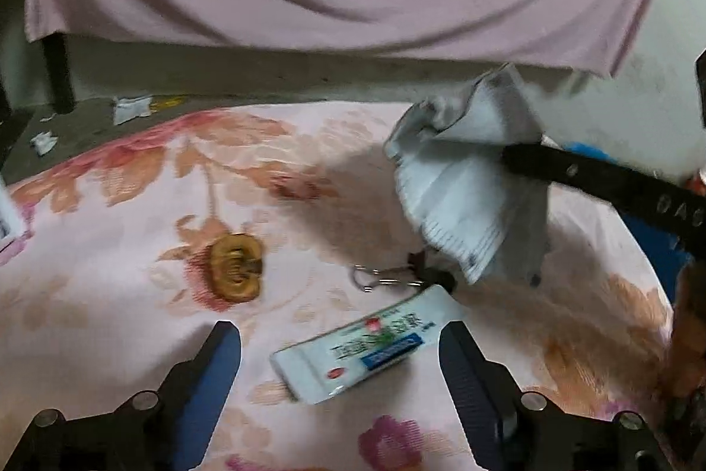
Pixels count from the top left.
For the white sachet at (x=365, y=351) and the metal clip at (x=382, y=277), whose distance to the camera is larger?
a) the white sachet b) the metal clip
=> b
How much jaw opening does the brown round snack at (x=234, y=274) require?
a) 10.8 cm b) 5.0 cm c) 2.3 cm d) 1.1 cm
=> c
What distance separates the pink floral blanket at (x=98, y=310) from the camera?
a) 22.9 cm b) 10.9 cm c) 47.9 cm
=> b
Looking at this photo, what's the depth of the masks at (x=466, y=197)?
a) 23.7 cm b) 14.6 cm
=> b
